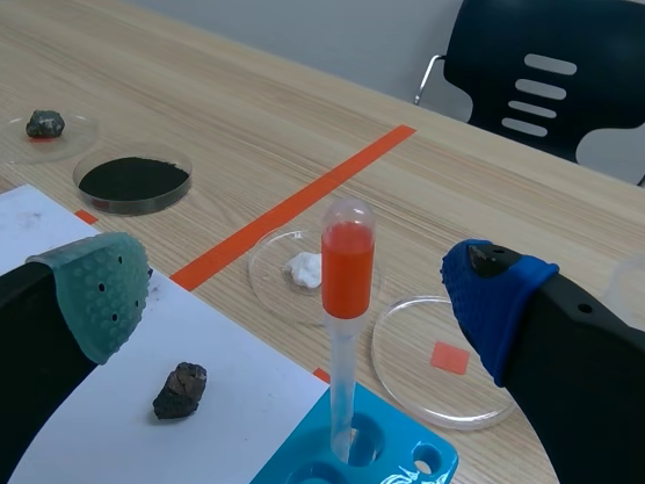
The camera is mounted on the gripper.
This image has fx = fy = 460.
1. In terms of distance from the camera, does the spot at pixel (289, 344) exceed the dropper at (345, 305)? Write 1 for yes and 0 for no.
1
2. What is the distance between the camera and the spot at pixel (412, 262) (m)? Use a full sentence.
Measured from the camera, the spot at pixel (412, 262) is 0.33 m away.
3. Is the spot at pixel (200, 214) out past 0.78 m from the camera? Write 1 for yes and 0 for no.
0
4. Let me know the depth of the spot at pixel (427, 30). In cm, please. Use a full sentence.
The spot at pixel (427, 30) has a depth from the camera of 108 cm.
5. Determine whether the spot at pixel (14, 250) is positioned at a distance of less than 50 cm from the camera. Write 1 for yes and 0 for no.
1
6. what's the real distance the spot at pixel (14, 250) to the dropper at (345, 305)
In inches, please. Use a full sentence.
The real-world distance between the spot at pixel (14, 250) and the dropper at (345, 305) is approximately 11 in.
